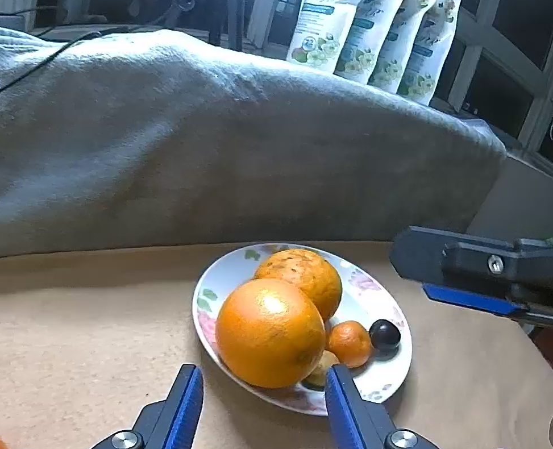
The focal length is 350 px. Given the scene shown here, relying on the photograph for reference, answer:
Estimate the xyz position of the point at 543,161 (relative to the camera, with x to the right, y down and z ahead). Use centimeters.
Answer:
(147.7, -42.3, 151.2)

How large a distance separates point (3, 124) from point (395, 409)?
370 millimetres

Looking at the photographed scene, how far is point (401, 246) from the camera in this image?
0.390 feet

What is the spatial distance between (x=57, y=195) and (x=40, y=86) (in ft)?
0.281

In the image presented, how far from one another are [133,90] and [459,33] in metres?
1.381

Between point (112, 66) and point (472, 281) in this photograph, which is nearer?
point (472, 281)

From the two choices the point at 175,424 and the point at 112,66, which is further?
the point at 112,66

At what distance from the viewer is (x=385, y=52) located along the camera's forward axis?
48.7 cm

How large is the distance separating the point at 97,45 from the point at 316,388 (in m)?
0.308

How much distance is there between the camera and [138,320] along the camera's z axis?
24.9 centimetres

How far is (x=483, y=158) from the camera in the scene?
1.332ft

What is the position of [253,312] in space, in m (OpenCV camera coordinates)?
(-0.012, 0.047, 0.182)

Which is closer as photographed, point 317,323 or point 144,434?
point 144,434

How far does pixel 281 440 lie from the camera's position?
0.194 meters

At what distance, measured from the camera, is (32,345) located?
0.653 feet

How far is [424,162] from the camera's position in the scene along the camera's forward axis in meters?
0.376

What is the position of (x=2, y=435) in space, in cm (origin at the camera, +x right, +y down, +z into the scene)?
(-17.2, 12.2, 13.6)

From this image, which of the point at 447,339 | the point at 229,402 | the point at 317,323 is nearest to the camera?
the point at 317,323

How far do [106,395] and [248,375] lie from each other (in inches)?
3.93

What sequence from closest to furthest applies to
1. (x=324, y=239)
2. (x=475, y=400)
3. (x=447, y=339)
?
1. (x=475, y=400)
2. (x=447, y=339)
3. (x=324, y=239)

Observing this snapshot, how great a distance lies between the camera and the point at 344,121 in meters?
0.311

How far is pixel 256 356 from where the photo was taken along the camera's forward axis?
0.173m
